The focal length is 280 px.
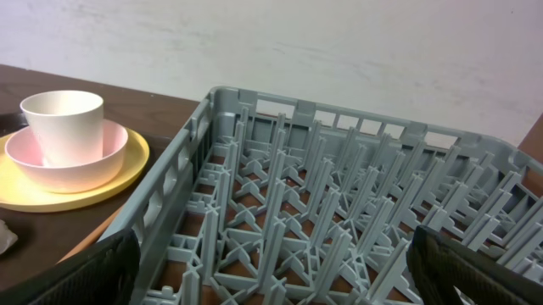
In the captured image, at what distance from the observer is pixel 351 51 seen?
53.0 cm

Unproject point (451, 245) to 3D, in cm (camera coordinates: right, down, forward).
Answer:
(5.0, 2.6, 7.4)

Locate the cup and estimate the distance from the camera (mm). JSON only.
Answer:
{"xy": [64, 123], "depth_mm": 288}

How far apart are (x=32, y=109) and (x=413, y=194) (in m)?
0.445

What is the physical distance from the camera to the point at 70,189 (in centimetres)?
30.3

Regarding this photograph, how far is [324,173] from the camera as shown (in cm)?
31.7

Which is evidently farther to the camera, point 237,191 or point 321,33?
point 321,33

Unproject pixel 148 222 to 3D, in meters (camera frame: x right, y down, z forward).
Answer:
(-0.098, 0.058, 0.222)

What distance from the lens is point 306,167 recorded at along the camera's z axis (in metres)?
0.438

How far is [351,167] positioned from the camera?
39.0cm

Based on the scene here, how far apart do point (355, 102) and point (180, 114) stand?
361 mm

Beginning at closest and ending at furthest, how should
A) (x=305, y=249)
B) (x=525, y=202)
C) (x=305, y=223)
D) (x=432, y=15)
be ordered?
(x=305, y=249) < (x=305, y=223) < (x=525, y=202) < (x=432, y=15)

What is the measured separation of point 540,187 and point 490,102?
0.774ft

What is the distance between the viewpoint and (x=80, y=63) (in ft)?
1.908

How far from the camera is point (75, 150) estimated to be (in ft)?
1.017

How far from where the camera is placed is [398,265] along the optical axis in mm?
228

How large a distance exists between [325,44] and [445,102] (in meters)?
0.280

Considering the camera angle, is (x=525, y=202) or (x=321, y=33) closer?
(x=525, y=202)
